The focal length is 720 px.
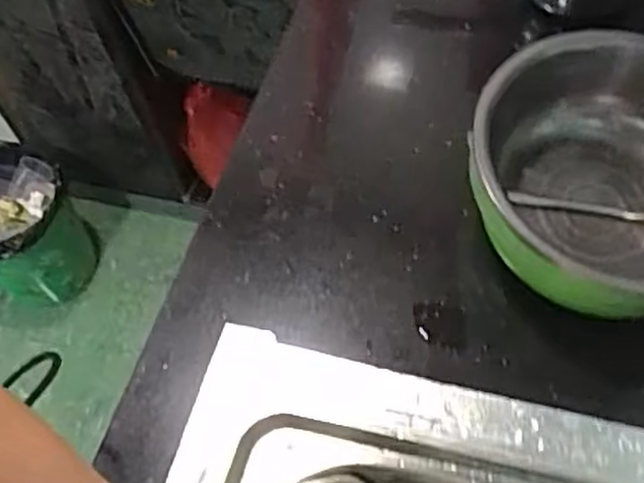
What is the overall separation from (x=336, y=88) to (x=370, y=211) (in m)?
0.169

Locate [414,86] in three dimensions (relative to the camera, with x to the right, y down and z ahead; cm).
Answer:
(12.2, -20.6, 95.4)

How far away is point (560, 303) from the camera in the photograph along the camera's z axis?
1.874 ft

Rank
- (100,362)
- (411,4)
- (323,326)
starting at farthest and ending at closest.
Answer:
(100,362), (411,4), (323,326)

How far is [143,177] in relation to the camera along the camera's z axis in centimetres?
149.5

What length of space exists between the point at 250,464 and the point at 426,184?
293mm

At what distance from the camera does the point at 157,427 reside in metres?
0.579

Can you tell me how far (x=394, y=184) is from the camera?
681 millimetres

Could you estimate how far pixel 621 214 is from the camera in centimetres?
61.4

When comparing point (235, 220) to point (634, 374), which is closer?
point (634, 374)

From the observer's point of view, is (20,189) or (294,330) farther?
(20,189)

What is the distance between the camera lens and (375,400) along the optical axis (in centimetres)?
57.6

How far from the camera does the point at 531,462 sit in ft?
1.759

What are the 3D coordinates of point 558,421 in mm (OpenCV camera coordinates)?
(182, 138, 548)

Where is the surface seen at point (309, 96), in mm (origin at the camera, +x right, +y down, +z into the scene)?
(-13, -155, 773)

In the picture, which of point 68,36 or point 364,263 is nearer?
point 364,263

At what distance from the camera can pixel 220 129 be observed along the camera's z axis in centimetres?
138.3

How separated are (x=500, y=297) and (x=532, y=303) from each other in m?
0.028

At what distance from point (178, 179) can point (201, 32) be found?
0.422m

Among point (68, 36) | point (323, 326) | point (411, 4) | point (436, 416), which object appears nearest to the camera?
point (436, 416)

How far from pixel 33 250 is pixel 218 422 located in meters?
0.887

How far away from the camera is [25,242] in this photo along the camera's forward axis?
129.4 cm

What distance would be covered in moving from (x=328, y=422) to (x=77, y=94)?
94.6 cm
